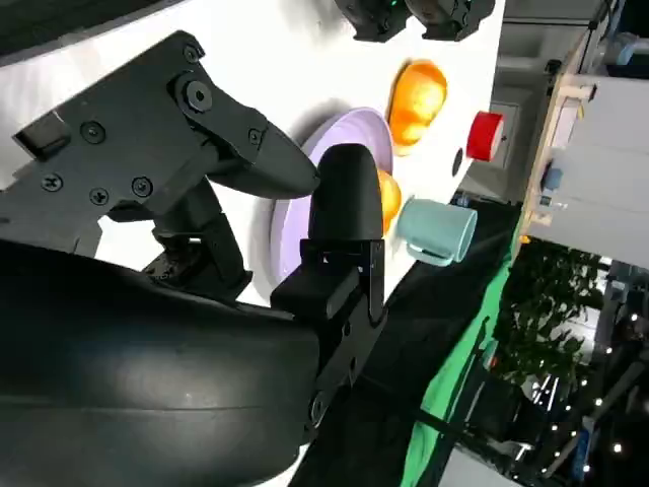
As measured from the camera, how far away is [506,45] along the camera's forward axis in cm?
208.4

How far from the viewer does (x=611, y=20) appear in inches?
87.00

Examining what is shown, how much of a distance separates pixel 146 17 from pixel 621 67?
2.773 meters

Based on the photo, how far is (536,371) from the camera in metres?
4.288

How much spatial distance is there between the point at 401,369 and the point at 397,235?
428mm

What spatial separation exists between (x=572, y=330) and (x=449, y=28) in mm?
5239

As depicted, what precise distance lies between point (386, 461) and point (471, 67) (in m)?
0.766

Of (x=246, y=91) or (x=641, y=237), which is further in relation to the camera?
(x=641, y=237)

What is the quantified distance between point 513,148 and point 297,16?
2.115m

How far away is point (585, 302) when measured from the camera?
14.056 feet

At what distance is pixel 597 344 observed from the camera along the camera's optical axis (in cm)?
488.3

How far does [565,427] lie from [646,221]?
349.1 centimetres

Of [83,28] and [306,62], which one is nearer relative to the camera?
[83,28]

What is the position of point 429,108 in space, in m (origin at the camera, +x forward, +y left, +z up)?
(0.437, -0.115, 0.154)

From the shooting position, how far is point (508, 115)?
2.010 metres

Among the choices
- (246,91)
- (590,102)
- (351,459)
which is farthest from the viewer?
(590,102)

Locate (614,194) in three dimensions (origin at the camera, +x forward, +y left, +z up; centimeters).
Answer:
(222.3, -163.4, 30.0)

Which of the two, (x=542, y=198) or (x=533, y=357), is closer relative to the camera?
(x=542, y=198)

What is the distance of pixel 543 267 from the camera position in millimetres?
4052

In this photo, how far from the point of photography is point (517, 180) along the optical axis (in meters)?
2.176

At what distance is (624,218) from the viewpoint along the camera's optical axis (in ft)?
7.520

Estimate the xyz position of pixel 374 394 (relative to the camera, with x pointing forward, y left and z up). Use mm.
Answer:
(886, -111, -329)

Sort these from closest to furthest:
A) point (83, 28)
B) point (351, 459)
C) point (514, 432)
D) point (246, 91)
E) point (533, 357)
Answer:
point (83, 28)
point (246, 91)
point (351, 459)
point (514, 432)
point (533, 357)
